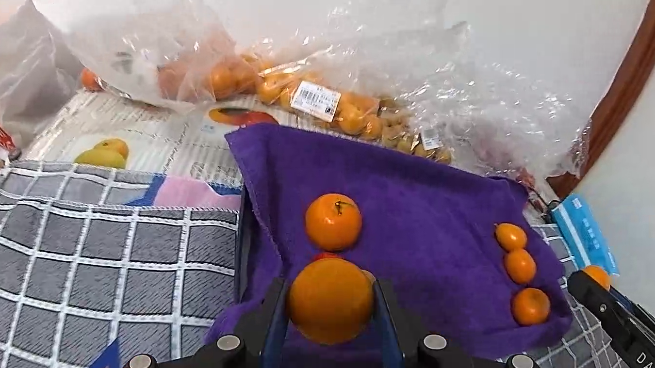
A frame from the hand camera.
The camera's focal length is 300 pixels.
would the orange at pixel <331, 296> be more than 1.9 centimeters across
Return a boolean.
true

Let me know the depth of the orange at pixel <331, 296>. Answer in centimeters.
10.3 centimeters

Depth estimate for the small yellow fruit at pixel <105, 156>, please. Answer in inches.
8.3 inches

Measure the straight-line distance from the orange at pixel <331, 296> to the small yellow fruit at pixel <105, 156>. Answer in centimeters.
24.4 centimeters

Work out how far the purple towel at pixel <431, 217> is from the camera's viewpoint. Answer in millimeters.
301 millimeters

